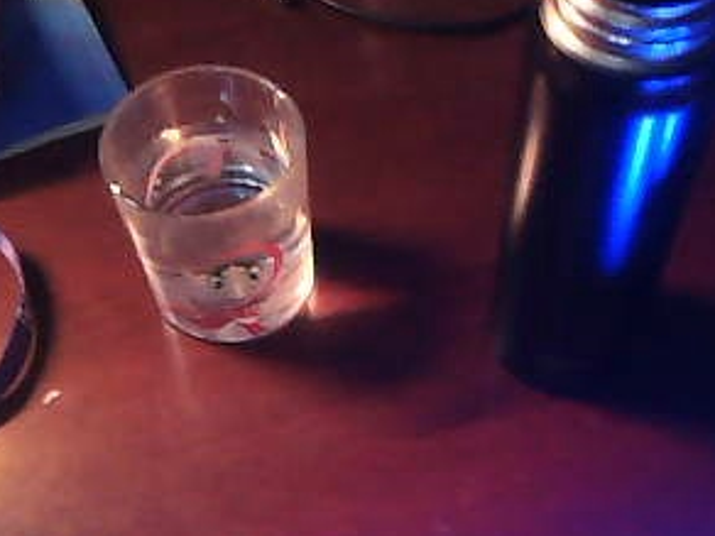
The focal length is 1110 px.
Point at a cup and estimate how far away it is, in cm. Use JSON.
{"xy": [204, 145], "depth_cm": 45.3}
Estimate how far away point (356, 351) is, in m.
0.489
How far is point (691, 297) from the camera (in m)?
0.496
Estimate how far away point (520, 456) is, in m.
0.462
